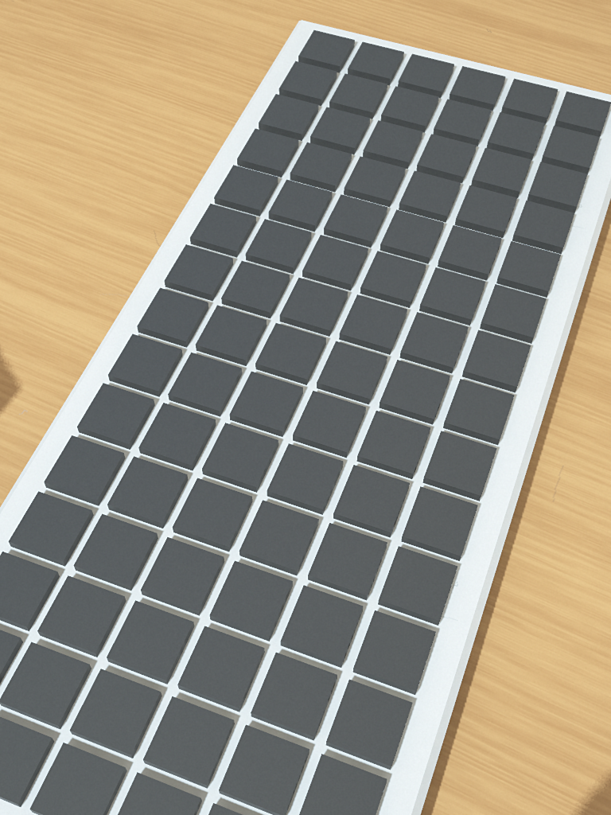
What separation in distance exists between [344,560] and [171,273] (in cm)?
11.0

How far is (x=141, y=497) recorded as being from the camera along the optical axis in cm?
28.4

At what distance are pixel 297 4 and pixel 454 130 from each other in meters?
0.11

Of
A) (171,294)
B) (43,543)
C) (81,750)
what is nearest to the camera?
(81,750)

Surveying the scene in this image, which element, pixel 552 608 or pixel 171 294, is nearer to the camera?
pixel 552 608

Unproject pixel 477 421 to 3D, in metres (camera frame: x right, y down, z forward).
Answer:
(0.048, 0.004, 0.298)

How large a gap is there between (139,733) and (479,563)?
0.10 meters

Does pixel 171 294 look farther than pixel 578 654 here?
Yes

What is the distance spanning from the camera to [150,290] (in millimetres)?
328

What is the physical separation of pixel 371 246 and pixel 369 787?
0.17 m

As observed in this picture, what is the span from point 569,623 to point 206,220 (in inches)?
6.51

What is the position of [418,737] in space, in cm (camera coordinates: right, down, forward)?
(2.7, 7.8, 25.2)

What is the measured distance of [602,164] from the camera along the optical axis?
36.0 centimetres

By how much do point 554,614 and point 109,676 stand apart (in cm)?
11.7

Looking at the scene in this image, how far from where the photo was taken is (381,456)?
0.29 metres

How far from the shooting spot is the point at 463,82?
1.241 ft

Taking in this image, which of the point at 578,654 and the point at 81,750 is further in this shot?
the point at 578,654

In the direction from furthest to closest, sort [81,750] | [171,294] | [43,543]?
[171,294] → [43,543] → [81,750]

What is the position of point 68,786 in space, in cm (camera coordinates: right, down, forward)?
(-5.4, 8.6, 24.3)

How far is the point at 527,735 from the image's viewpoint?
10.49 inches

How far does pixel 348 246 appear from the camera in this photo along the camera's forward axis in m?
0.34

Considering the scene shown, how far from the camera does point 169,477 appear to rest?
28.8 centimetres

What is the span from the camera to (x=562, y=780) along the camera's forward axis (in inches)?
10.24
